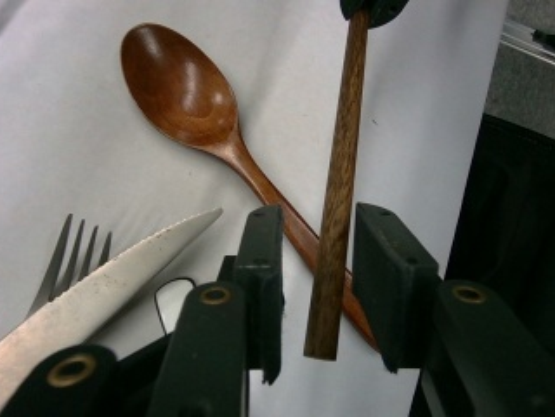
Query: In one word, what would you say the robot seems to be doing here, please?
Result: Grasping
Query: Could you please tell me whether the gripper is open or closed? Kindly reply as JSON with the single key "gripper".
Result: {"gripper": "open"}
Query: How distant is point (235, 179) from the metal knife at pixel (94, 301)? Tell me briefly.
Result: I'd say 7.8cm.
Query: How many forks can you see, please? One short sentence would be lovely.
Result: There is one fork in view.
